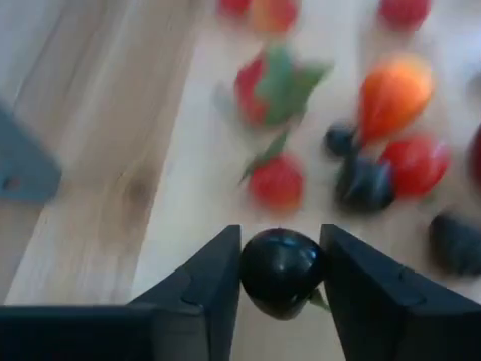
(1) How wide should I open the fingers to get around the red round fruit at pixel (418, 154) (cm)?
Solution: 2.7 centimeters
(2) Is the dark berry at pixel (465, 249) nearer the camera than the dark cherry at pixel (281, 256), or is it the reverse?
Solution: The dark cherry
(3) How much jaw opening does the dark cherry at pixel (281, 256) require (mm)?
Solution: 23 millimeters
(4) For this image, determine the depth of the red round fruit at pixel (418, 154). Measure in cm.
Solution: 13.3 centimeters
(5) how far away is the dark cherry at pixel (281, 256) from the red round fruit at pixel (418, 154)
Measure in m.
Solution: 0.080 meters
